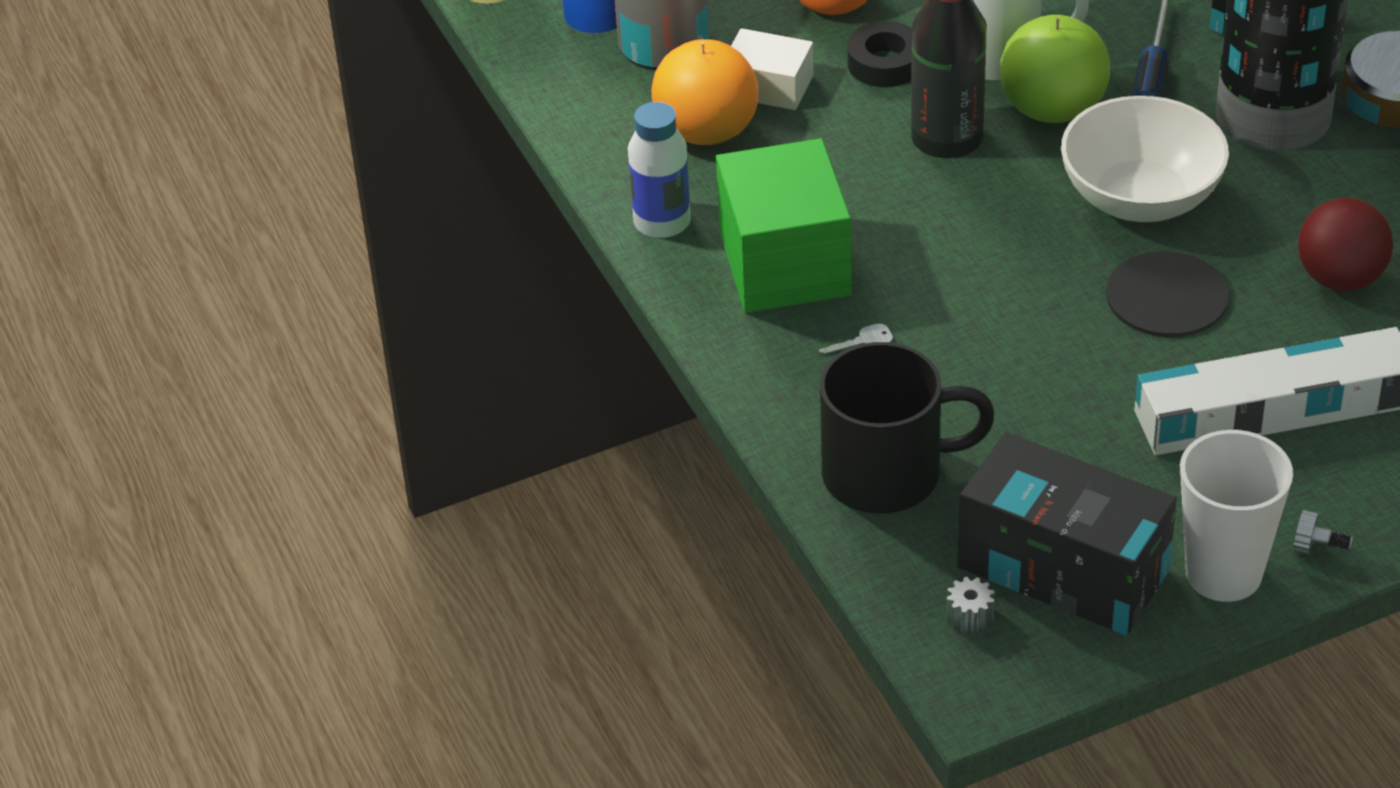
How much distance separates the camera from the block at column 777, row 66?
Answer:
2.33m.
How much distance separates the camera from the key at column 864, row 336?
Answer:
2.15m.
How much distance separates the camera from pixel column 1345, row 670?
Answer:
3.07m.
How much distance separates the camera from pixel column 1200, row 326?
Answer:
2.14m.
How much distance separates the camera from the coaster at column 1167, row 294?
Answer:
2.17m.
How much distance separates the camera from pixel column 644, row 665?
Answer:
3.12m.
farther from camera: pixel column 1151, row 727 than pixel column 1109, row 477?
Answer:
Yep.
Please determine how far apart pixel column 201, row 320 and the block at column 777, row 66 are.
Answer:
1.37m.
